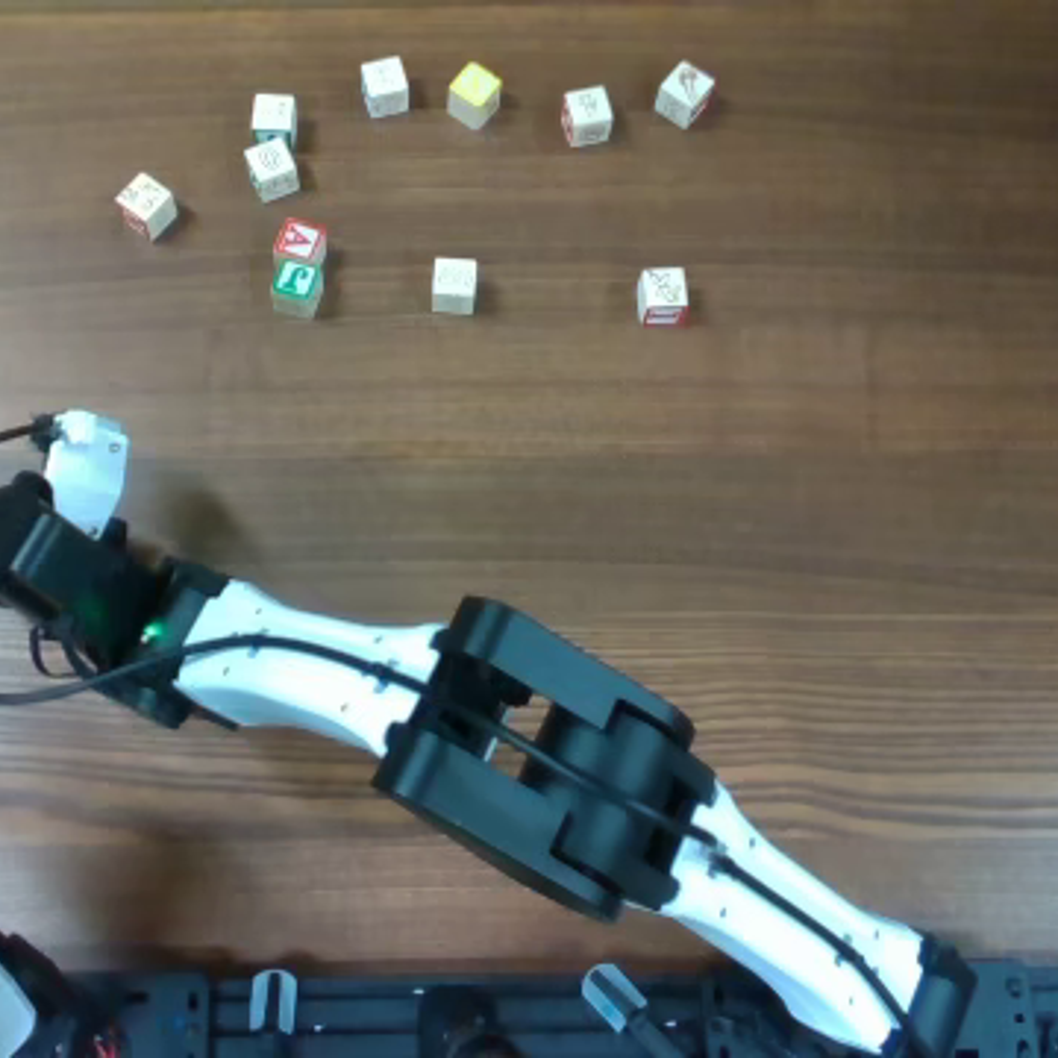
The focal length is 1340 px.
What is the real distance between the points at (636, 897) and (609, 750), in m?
0.062
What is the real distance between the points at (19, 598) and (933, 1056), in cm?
52.6
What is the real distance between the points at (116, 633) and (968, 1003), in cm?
48.8
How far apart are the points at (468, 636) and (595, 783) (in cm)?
8.0
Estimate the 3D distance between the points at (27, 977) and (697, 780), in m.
0.370
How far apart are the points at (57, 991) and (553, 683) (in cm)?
34.9
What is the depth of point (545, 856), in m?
0.538
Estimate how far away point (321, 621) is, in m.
0.628
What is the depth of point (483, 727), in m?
0.579
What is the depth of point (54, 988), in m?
0.715
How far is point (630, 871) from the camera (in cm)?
55.3
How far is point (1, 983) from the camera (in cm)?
67.1
